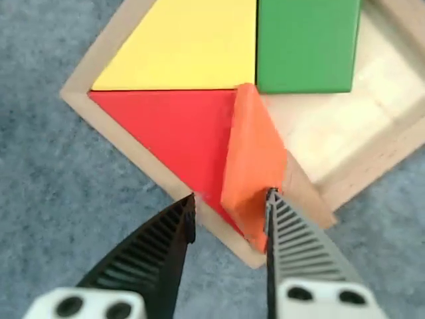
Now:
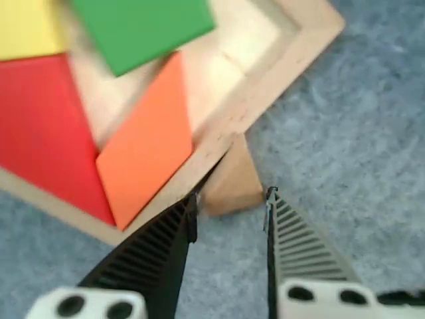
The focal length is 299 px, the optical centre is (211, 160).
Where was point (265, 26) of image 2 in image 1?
[420, 84]
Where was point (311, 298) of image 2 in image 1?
on the gripper
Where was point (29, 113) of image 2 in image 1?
[210, 131]
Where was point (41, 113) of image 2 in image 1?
[219, 133]
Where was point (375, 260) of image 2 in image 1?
out of view
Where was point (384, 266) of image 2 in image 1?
out of view
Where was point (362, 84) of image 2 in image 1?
out of view
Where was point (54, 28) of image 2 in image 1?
[253, 69]
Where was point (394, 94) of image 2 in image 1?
out of view
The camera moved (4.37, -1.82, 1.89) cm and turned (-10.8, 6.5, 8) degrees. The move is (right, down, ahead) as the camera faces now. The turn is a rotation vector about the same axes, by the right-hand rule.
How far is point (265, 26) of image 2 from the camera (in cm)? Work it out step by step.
Match in image 1: (420, 84)
Lens distortion: small
Without the rotation = (420, 84) rotated by (10.8, -6.5, -8) degrees = (370, 1)
Parallax in x = 370 - 265 = 105 px
Pixels from centre = 370 - 211 = 159 px
Depth = (focal length * move right - pixels from centre * move ahead) / parallax = (299 * 4.37 - 159 * 1.89) / 105 = (1306.63 - 300.51) / 105 = 1006.12 / 105 = 9.6 cm
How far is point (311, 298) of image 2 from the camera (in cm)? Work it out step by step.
Match in image 1: it moves with the camera, so can't triangulate
Estimated depth ~ 7.3 cm
